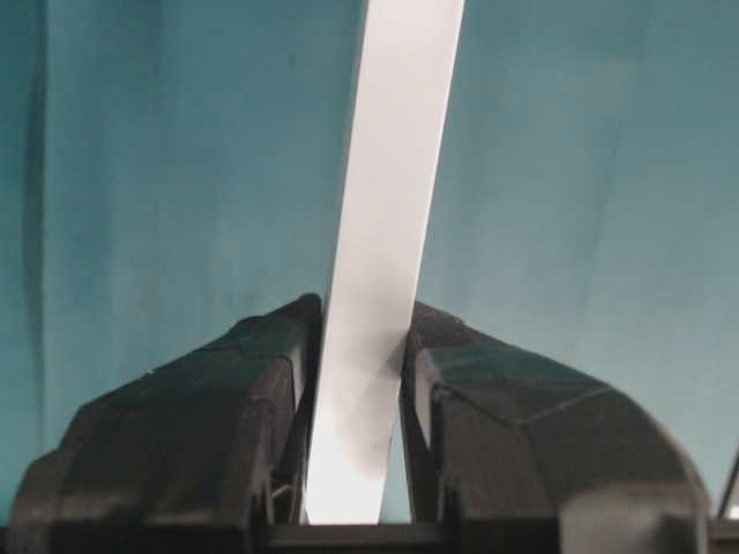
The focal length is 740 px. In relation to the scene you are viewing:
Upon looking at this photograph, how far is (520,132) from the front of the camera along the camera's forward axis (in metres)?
0.421

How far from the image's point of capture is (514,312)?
0.448m

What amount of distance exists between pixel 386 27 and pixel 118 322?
1.214 feet

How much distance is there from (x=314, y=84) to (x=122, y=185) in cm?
12.3

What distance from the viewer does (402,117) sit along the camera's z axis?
0.116 meters

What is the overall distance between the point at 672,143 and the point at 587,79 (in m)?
0.062

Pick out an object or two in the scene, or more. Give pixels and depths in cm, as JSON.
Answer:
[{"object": "board", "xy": [387, 231], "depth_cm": 12.2}]

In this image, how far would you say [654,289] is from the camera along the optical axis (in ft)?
1.455

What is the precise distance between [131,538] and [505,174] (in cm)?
39.0

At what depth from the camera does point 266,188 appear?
0.425 metres

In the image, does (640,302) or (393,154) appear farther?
(640,302)

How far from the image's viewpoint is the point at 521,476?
6.7 cm

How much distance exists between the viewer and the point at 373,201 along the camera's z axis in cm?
12.1

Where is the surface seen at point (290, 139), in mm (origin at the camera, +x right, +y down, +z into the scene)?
(-37, -76, 418)

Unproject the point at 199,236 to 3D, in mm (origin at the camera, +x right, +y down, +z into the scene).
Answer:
(-92, -21, 431)

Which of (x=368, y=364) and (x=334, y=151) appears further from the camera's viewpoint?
(x=334, y=151)

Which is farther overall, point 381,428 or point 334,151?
point 334,151

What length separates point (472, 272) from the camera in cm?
44.2
